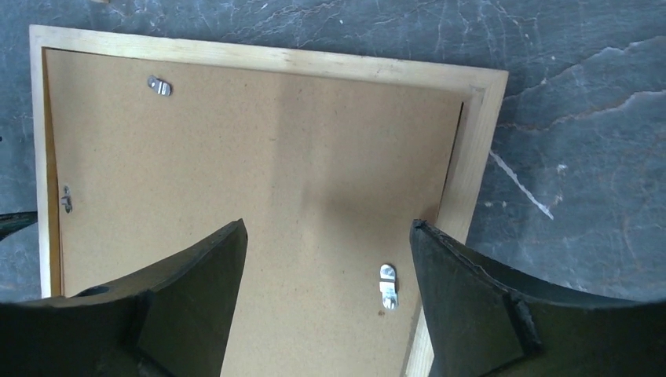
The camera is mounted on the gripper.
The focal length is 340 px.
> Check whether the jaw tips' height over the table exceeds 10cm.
No.
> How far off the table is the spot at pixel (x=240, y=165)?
2.3cm.
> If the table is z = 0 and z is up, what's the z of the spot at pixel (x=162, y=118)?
2.0cm.
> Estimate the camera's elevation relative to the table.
18.0cm.
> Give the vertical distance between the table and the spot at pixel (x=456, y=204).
1.9cm.
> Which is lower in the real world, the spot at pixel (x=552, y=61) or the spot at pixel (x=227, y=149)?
The spot at pixel (x=552, y=61).
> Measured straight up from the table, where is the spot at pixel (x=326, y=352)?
2.4cm.
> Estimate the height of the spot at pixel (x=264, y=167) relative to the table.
2.4cm.
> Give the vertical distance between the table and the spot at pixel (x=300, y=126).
2.4cm.
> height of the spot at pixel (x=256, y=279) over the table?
2.4cm.
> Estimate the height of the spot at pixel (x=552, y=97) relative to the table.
0.0cm.
